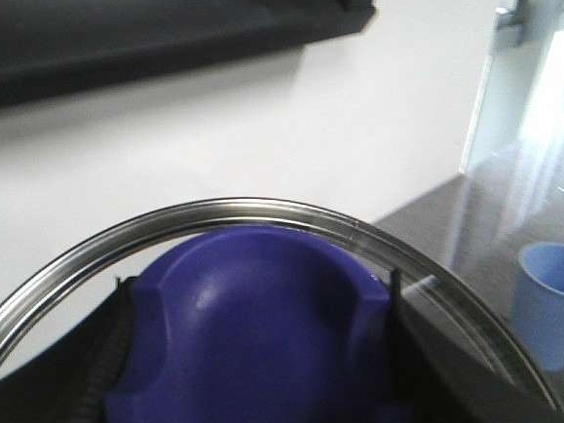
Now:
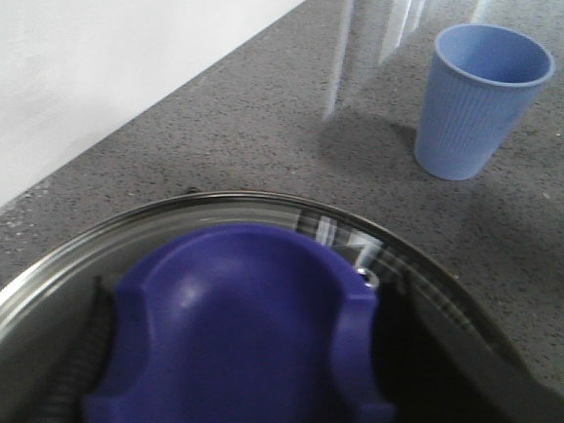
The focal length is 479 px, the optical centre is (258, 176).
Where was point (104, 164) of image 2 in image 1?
hidden
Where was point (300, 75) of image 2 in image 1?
hidden
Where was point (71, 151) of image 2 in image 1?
hidden
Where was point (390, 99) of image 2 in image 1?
[490, 291]
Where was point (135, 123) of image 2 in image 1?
hidden
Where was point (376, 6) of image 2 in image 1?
[483, 207]
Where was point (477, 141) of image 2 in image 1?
[559, 341]
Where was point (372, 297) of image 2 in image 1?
moved
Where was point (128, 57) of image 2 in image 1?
hidden
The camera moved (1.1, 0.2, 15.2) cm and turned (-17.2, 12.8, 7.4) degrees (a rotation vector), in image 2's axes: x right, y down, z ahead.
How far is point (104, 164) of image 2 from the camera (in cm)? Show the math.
In image 1: hidden, so can't triangulate
Estimated depth ≈ 40.0 cm
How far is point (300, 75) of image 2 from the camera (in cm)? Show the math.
In image 1: hidden, so can't triangulate
Estimated depth ≈ 50.2 cm
